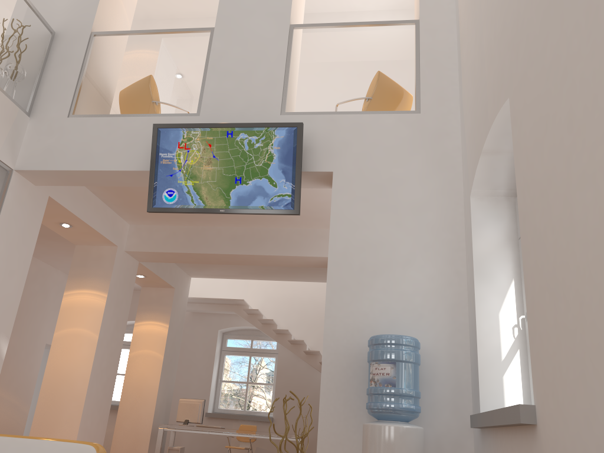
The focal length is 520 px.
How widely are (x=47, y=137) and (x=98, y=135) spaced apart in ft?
1.78

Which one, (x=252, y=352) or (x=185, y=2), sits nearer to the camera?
(x=185, y=2)

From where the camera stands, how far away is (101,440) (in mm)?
6886

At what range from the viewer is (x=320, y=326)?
10.6 meters

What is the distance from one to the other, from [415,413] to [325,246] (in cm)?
367

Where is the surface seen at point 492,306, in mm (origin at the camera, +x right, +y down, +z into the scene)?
(1374, 576, 3767)

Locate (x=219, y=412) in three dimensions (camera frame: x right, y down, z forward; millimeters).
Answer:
(-1662, 3748, 10569)

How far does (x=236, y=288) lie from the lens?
36.6 ft

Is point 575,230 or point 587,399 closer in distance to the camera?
point 587,399

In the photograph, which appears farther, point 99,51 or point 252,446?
point 252,446

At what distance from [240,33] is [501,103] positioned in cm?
321

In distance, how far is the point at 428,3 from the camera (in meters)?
5.24

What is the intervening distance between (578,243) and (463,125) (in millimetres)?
2880

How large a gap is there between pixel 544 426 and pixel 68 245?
321 inches

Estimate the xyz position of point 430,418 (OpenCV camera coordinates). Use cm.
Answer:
(94, 140, 383)

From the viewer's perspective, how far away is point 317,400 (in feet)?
33.1

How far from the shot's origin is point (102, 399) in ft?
22.6

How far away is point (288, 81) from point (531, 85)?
3.03 m

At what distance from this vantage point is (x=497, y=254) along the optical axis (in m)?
3.90

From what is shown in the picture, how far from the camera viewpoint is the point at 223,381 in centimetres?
1079

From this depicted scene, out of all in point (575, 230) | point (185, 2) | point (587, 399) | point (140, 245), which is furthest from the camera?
point (185, 2)

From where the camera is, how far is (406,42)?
5.12 m

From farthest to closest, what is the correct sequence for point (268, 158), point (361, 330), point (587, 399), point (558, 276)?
point (268, 158) > point (361, 330) > point (558, 276) > point (587, 399)
